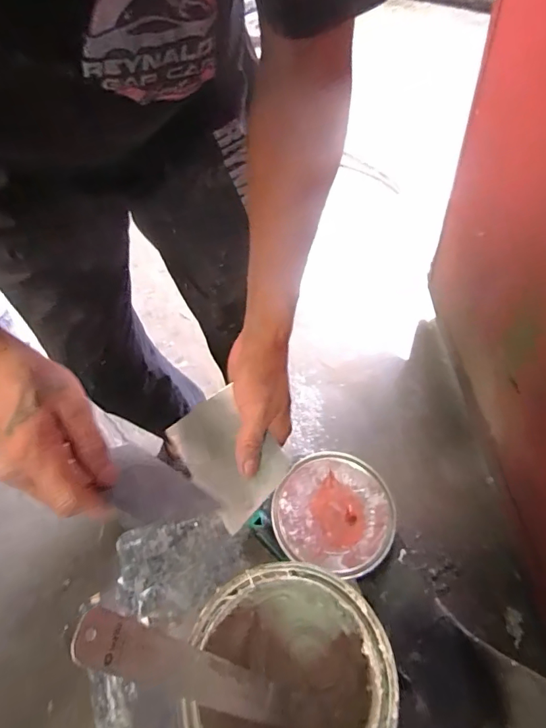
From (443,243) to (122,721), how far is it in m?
1.107

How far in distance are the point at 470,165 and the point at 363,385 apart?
0.561m

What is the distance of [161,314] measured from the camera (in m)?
1.344

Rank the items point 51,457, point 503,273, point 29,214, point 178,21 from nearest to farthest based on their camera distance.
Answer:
1. point 178,21
2. point 51,457
3. point 29,214
4. point 503,273

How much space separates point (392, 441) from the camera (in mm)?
1077

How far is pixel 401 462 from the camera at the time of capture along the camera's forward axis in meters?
1.043

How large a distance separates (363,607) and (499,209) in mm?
745

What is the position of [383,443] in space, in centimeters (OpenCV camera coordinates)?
(27.3, 19.5, 107.3)

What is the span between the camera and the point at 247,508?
40.4 cm

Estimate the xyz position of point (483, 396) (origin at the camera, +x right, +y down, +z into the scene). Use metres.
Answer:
(0.455, 0.071, 0.933)

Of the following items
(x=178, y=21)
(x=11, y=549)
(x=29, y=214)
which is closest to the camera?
(x=178, y=21)

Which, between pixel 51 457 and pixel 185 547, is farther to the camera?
pixel 185 547

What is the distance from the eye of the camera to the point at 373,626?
34.8 cm

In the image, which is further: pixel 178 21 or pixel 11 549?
pixel 11 549

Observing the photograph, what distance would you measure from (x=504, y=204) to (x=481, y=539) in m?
0.686

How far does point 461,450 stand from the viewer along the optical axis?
3.388 feet

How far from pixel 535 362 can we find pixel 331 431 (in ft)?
1.619

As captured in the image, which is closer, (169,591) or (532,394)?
(169,591)

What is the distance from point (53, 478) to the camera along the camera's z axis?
0.297 meters

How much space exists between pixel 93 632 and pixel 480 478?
92.7cm

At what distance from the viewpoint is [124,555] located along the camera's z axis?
0.558m

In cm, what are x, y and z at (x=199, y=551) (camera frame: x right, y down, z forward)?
(-9.2, 23.6, 55.7)

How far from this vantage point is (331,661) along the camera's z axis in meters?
0.482
